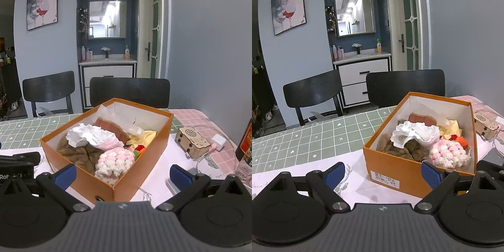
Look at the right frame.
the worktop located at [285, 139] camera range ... 50.3 cm
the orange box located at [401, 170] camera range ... 25.4 cm
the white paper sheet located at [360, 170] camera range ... 36.2 cm
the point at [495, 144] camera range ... 36.1 cm
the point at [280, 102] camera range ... 166.3 cm
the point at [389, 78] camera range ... 69.5 cm
